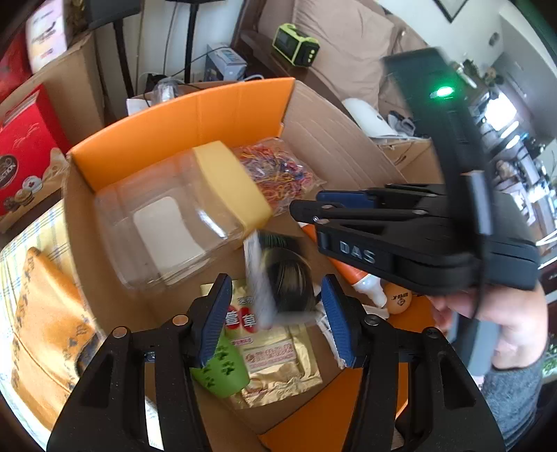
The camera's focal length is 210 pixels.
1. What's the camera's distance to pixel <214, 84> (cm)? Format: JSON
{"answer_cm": 48.5}
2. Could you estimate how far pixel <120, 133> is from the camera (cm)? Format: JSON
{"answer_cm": 12.3}
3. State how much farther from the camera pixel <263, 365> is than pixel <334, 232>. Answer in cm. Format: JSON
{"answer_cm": 6.1}
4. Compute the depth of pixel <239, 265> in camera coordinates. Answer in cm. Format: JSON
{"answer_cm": 19.6}
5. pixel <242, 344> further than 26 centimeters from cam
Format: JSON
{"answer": false}
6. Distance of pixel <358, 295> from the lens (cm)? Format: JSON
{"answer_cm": 21.7}
